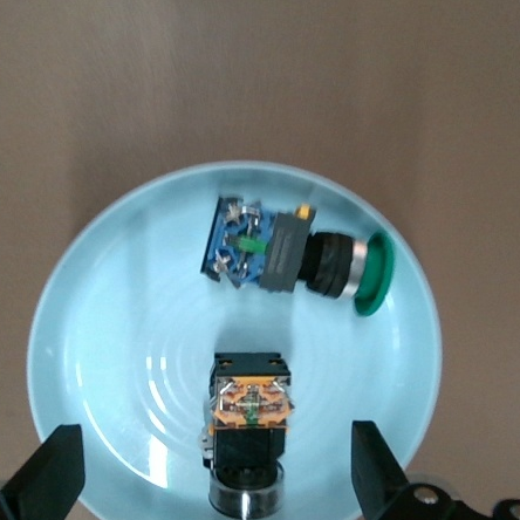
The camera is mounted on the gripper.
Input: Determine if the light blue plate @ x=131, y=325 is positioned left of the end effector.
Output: Yes.
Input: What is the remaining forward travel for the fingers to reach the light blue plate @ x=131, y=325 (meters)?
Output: 0.049m.
